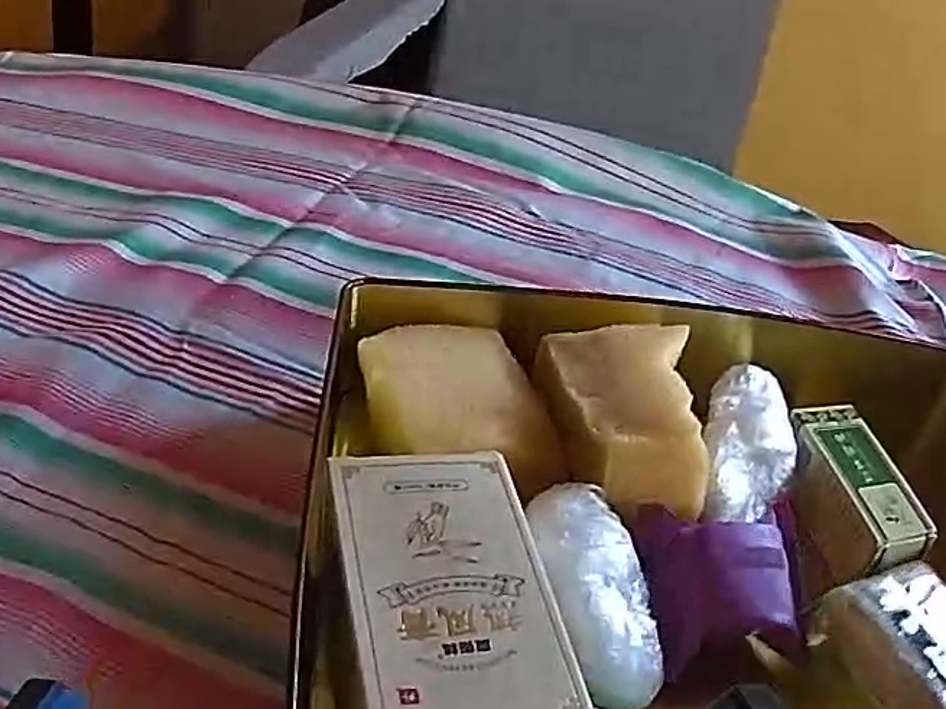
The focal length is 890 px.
<question>Assuming the camera doesn't move, which way should the tan sponge block at [618, 400] be pushed sideways so it sits in the horizontal centre of the image?
A) right
B) left</question>
<answer>B) left</answer>
<question>So the gripper opens to 60 mm. Is the tan sponge block at [618, 400] narrow enough for it?
A) Yes
B) No</question>
<answer>A) Yes</answer>
